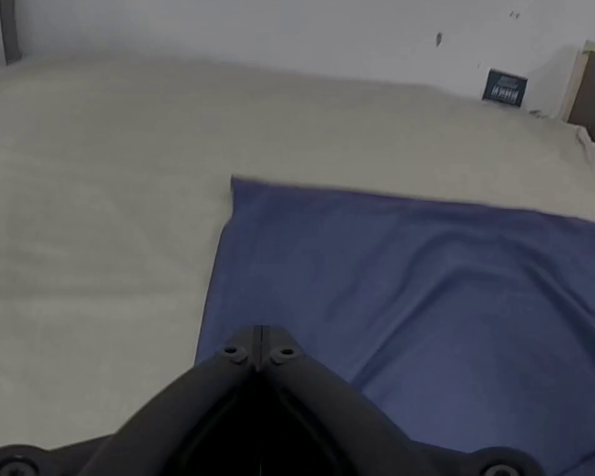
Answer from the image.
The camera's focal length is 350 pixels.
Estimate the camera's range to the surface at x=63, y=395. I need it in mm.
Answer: Roughly 232 mm.
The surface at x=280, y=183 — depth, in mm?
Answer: Looks like 494 mm.
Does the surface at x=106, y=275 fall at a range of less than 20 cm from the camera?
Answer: no
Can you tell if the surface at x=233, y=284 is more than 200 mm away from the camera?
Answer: yes
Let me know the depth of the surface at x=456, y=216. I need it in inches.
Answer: Looks like 18.9 in.
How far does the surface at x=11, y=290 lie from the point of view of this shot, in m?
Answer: Looks like 0.283 m.
